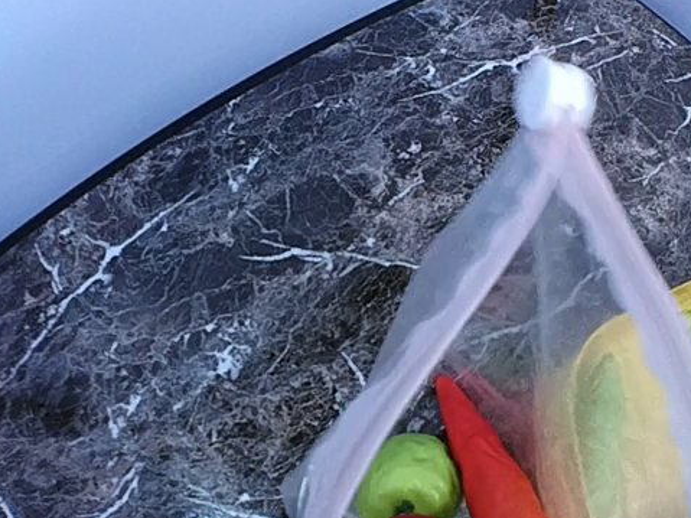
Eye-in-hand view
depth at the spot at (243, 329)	406 mm.
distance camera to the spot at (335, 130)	481 mm.
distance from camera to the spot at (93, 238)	447 mm.
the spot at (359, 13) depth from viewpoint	561 mm.
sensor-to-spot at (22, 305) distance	422 mm.
